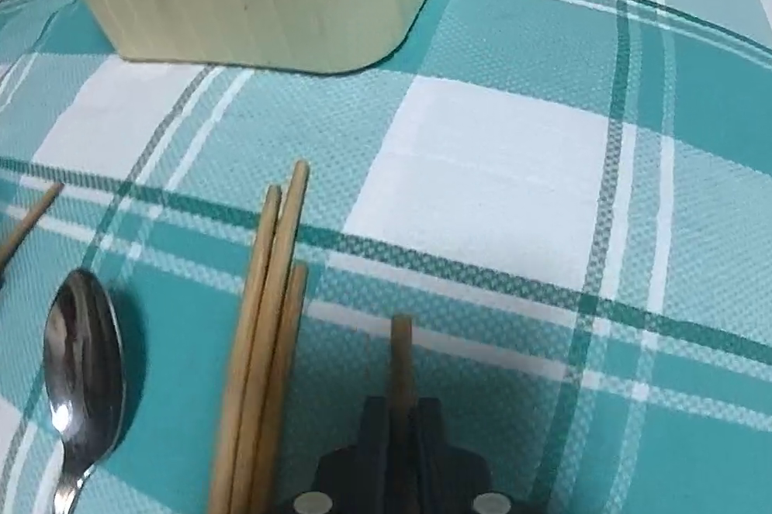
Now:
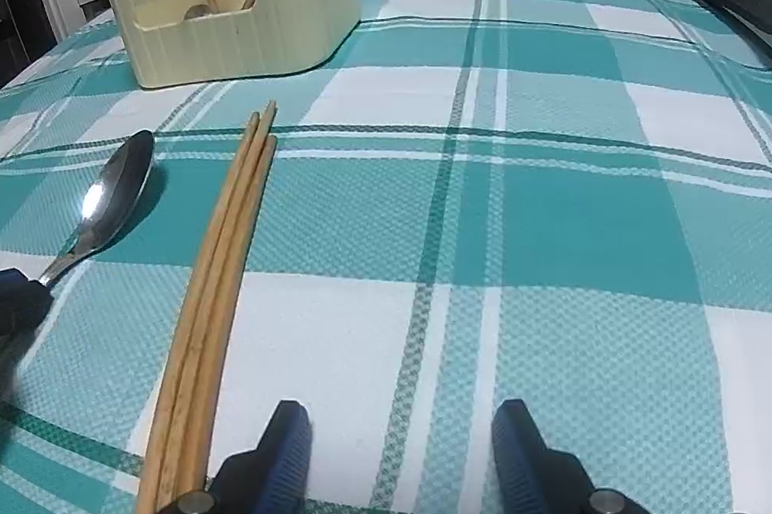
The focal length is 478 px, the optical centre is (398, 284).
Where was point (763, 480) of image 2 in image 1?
out of view
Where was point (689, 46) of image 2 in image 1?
out of view
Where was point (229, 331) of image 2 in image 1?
out of view
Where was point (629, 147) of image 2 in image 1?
out of view
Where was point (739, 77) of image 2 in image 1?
out of view
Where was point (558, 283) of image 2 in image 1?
out of view
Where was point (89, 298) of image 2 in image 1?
out of view
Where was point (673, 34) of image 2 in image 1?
out of view
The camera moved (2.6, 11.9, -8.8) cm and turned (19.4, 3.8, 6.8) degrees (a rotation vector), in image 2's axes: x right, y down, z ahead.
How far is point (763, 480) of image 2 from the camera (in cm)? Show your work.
In image 1: out of view, so can't triangulate
Depth: about 10.0 cm
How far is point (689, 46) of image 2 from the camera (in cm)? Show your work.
In image 1: out of view, so can't triangulate
Depth: about 29.0 cm
